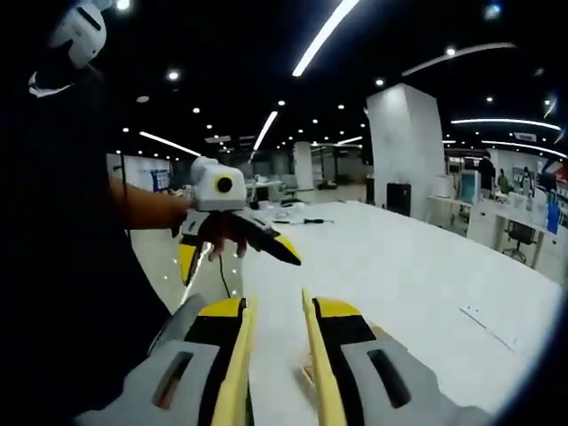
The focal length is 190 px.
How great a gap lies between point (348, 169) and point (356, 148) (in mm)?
788

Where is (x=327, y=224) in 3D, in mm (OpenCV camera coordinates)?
(308, 53, 1197)

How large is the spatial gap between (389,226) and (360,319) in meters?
1.162

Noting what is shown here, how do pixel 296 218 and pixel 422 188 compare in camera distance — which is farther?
pixel 422 188

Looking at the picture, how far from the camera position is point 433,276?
1.583 ft

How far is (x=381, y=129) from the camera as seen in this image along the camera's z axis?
2.698m

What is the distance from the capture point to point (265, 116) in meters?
4.330

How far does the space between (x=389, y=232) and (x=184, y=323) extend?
1.058 metres

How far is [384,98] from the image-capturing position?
236.4 centimetres

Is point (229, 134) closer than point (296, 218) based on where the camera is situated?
No

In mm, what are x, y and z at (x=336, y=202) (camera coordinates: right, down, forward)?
(593, -148, 1919)

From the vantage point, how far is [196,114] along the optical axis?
11.858 ft

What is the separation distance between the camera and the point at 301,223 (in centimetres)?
127.2

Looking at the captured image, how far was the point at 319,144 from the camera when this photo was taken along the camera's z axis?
6.125m

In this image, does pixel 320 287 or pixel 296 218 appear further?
pixel 296 218

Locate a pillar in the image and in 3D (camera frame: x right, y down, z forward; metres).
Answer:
[405, 151], at (1.903, -1.003, 2.285)

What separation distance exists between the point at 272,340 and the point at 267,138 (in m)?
6.175

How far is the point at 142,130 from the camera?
3499mm
